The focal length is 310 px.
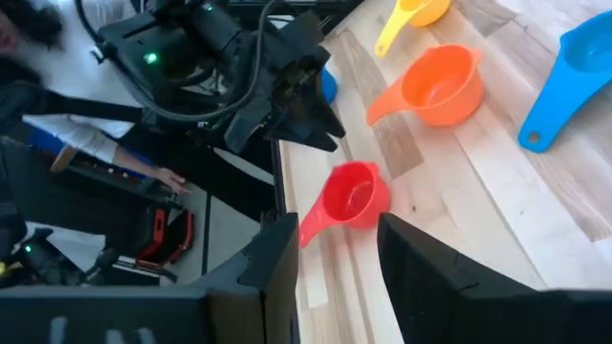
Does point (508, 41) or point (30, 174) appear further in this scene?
point (30, 174)

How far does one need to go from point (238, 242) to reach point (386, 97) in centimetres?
182.8

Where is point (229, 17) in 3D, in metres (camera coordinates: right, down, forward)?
(-0.084, -0.164, 0.321)

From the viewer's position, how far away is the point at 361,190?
0.41m

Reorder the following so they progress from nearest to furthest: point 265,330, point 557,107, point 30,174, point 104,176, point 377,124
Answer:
point 265,330
point 557,107
point 377,124
point 30,174
point 104,176

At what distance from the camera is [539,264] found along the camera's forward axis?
0.26 metres

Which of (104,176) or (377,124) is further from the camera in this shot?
(104,176)

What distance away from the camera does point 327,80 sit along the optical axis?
0.53 meters

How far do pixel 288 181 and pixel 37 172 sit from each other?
238.4 centimetres

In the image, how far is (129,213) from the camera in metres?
2.46

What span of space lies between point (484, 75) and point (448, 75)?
3.9 cm

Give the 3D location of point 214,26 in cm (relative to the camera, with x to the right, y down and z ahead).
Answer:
(-9.7, -15.2, 31.5)

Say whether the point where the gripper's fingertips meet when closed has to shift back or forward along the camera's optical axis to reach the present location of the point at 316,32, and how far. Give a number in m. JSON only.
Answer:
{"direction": "forward", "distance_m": 0.195}

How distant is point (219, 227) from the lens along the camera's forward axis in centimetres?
227.7

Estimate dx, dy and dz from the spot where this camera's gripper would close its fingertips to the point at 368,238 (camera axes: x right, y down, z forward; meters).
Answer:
(0.062, 0.060, 0.275)

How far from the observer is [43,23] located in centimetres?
83.1

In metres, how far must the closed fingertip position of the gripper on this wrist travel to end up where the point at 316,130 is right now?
0.24

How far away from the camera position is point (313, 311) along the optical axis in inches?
15.58

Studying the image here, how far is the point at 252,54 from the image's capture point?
0.31 m

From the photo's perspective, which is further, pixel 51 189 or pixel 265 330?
pixel 51 189

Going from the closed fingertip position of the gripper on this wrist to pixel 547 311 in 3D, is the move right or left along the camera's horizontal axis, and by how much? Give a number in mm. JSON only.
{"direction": "right", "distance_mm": 20}

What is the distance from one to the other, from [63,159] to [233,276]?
271.7 cm

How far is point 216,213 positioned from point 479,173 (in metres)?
2.28

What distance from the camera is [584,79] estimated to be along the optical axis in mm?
266

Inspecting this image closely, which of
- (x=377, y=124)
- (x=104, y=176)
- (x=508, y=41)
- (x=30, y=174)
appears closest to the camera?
(x=508, y=41)

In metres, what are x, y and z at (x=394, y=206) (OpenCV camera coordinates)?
(0.103, 0.039, 0.378)

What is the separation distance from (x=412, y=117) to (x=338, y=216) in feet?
0.54
